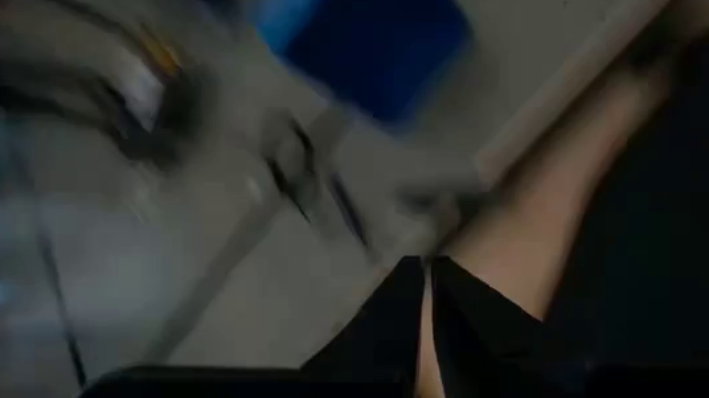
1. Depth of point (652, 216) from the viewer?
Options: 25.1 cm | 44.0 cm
25.1 cm
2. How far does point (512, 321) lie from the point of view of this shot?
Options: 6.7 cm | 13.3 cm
6.7 cm
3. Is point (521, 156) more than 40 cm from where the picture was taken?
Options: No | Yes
No
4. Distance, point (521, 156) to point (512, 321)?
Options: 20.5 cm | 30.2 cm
30.2 cm
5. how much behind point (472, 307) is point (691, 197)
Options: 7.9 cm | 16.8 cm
16.8 cm
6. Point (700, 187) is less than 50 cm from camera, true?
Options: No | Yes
Yes
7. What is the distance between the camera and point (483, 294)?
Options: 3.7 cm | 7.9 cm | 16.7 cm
7.9 cm
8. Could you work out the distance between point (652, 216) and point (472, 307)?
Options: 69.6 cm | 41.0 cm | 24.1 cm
24.1 cm
